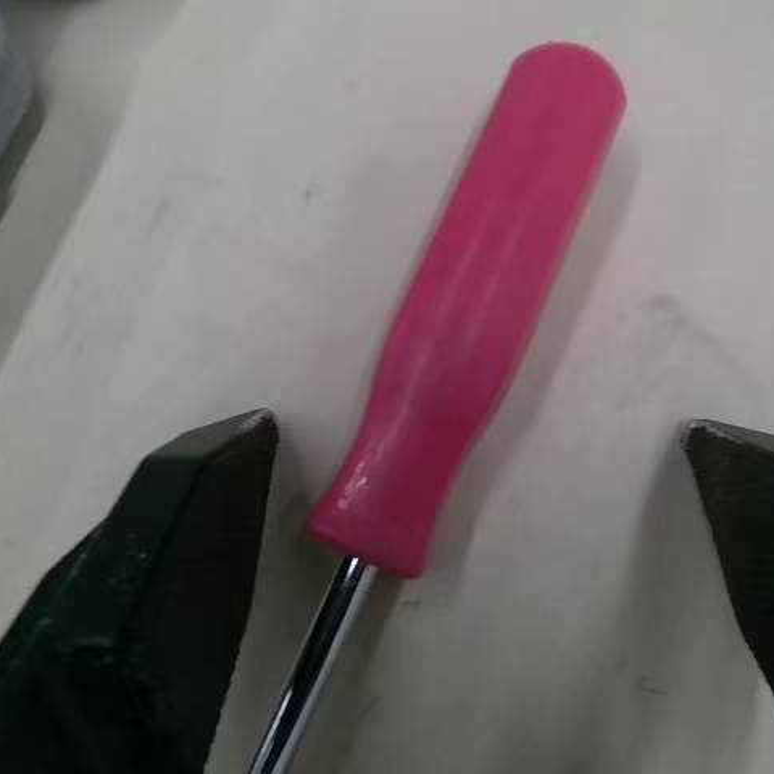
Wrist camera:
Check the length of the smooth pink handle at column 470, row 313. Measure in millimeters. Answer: In real life, the smooth pink handle at column 470, row 313 is about 83 mm long.
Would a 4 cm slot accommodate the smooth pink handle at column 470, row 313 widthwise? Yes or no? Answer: Yes
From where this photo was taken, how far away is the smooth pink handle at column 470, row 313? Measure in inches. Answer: The distance from the camera to the smooth pink handle at column 470, row 313 is 3.5 in.
